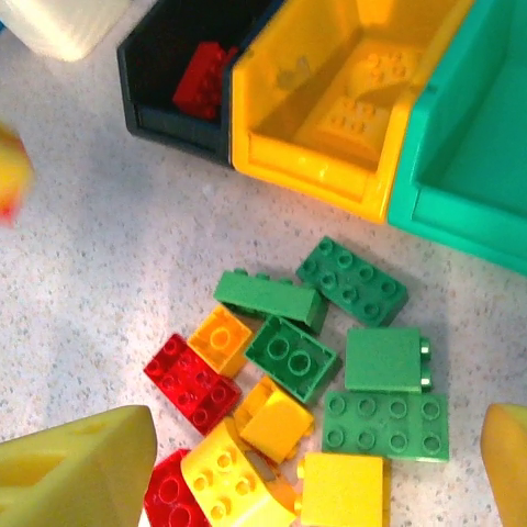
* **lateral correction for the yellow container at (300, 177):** 0.9 cm left.
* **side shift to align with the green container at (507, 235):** 9.9 cm right.
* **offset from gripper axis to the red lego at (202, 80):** 9.3 cm left and 5.5 cm up.
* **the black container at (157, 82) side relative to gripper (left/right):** Left.
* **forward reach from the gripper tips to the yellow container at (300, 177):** 20.8 cm.
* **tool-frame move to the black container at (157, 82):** 13.1 cm left, 5.3 cm up and 31.9 cm forward.
